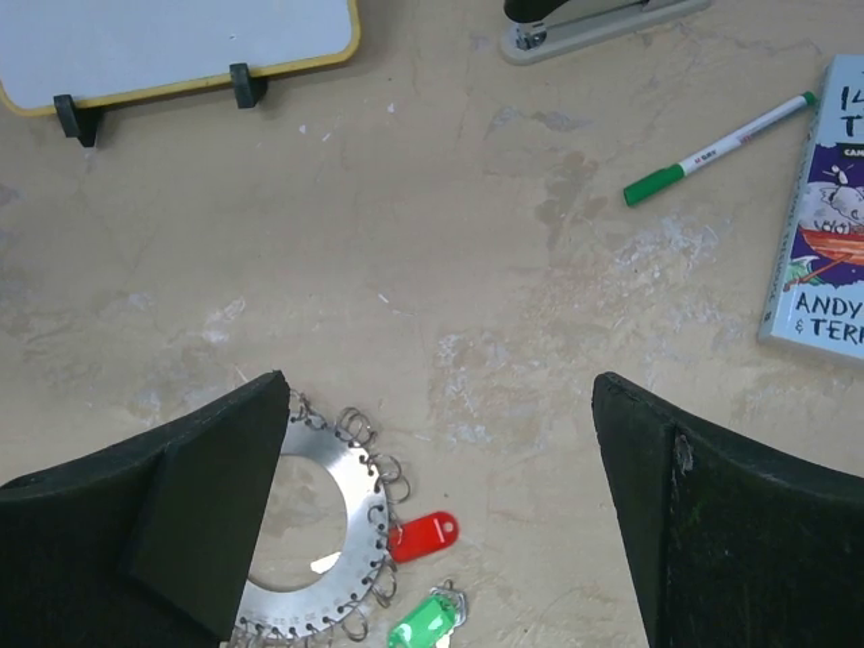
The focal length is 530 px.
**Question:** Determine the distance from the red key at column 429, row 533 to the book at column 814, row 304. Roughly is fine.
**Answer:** ~271 mm.

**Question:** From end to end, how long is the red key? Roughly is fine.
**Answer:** ~45 mm.

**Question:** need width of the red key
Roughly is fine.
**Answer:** ~21 mm.

